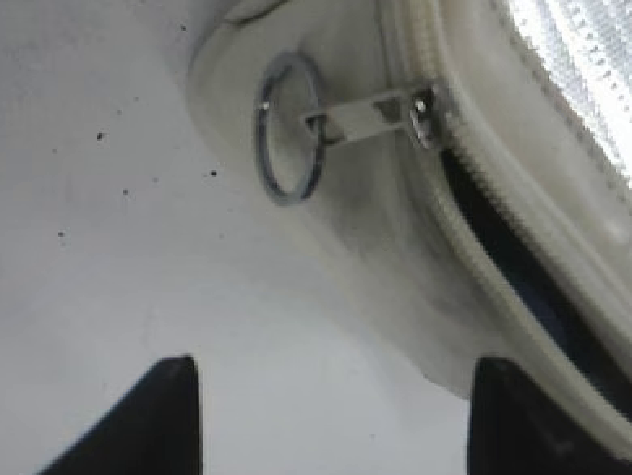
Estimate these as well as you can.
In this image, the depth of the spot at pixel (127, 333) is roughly 24.5cm.
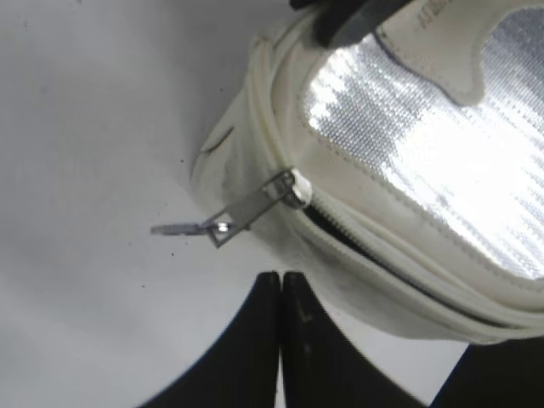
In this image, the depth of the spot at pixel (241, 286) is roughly 25.2cm.
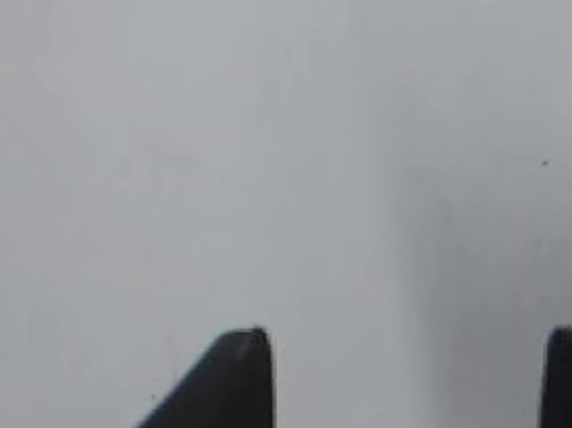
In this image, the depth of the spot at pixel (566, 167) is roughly 29.8cm.
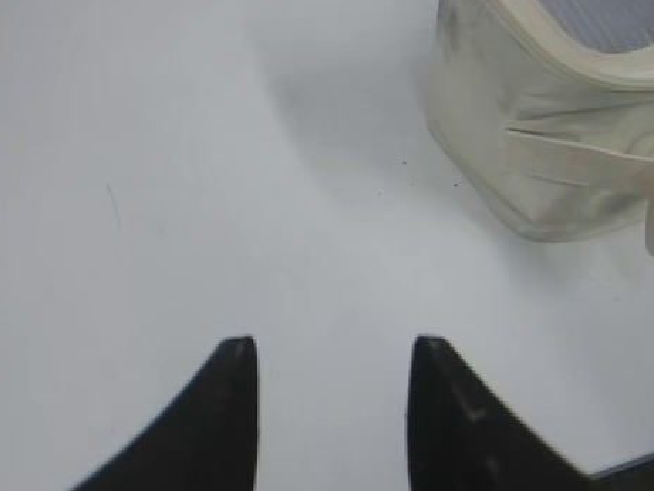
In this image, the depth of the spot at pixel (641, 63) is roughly 31.1cm.
